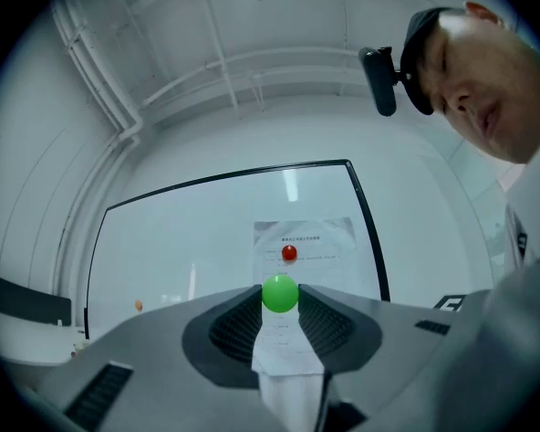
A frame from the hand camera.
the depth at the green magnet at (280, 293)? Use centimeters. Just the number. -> 10.8
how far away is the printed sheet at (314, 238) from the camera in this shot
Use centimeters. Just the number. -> 26.5
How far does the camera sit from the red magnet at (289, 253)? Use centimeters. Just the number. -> 25.5
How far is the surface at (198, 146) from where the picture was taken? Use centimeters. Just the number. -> 117.3
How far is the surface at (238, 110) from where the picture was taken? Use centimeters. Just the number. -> 121.4
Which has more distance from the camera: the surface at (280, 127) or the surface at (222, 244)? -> surface at (280, 127)
